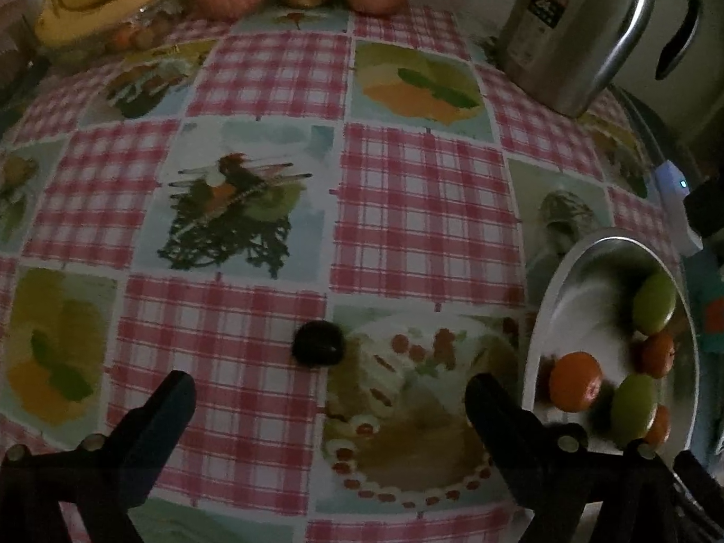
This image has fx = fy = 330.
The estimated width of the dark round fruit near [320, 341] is 25 mm.
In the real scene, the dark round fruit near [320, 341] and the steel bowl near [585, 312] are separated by 186 mm, point to point.
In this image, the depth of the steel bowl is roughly 175 mm.
